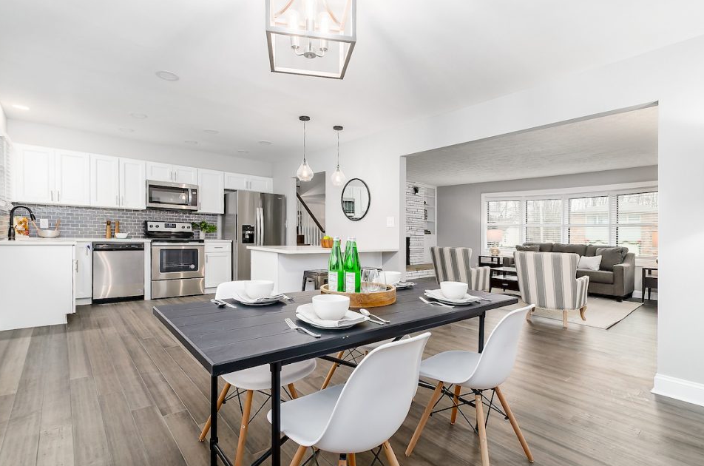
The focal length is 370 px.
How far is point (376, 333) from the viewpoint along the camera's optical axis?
1306 millimetres

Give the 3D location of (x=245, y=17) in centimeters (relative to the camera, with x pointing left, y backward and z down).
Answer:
(68, -235, -137)

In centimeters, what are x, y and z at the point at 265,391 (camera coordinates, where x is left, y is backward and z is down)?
(57, -240, 105)

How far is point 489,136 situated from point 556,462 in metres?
2.92

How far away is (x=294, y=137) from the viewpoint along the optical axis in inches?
207

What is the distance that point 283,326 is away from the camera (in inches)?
52.9

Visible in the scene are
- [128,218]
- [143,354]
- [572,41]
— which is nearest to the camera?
[572,41]

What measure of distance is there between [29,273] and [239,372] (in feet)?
12.0

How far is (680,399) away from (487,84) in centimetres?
278

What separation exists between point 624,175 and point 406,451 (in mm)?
7497

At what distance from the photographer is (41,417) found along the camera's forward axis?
2.01 metres

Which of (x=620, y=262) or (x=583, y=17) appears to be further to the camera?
(x=620, y=262)

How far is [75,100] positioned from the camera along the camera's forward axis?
3.94 m

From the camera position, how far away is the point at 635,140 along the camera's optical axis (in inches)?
196

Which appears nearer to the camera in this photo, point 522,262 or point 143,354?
point 143,354

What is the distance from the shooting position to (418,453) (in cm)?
172

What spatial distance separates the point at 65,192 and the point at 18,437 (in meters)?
4.27

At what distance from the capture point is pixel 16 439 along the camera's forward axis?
5.89 feet

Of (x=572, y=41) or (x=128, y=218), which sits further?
(x=128, y=218)

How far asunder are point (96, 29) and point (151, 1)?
2.06 ft

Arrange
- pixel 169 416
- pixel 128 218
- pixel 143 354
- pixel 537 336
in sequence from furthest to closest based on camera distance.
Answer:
pixel 128 218 > pixel 537 336 > pixel 143 354 > pixel 169 416

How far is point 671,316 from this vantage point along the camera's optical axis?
8.20ft

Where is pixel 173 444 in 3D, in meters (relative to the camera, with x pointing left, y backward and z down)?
(0.86, -1.77, 1.03)
